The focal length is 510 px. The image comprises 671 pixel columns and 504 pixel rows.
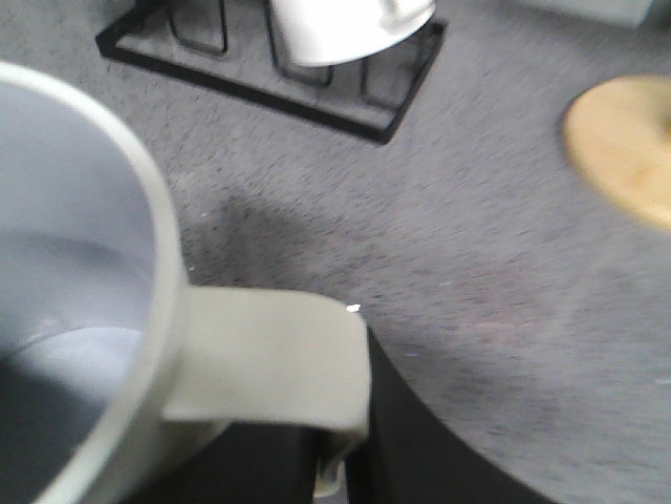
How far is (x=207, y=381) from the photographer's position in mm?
76

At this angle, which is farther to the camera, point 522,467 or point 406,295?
point 406,295

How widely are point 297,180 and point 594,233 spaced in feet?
0.56

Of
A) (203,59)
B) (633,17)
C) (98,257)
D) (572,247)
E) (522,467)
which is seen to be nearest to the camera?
(98,257)

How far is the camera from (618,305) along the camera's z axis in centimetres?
26.2

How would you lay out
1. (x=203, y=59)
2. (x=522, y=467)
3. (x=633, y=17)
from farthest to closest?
1. (x=633, y=17)
2. (x=203, y=59)
3. (x=522, y=467)

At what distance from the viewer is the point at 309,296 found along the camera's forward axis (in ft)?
0.30

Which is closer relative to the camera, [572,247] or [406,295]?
[406,295]

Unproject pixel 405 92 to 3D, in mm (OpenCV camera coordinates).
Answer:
(49, -99, 348)

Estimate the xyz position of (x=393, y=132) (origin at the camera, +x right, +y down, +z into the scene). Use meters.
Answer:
(0.039, -0.068, 0.327)

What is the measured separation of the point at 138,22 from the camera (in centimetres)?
37.2

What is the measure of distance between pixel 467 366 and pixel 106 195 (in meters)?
0.18

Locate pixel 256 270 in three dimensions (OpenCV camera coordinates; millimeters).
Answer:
(-39, 16, 267)

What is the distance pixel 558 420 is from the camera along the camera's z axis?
0.23 meters

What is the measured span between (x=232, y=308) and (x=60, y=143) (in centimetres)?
5.2

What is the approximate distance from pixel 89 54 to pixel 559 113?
1.041 ft

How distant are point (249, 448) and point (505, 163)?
0.28 m

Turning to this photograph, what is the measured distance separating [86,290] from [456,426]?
6.28 inches

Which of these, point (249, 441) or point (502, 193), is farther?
point (502, 193)

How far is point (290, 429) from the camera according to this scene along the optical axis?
2.88 inches

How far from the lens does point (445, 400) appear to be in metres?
0.23

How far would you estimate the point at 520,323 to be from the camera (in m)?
0.25

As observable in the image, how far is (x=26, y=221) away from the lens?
12.7 centimetres
